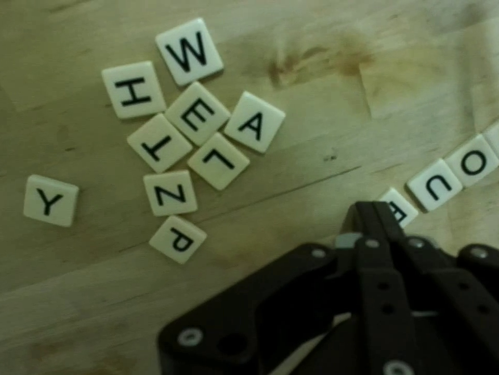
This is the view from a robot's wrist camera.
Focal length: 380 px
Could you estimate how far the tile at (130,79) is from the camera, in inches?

5.6in

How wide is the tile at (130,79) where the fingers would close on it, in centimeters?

1.9cm

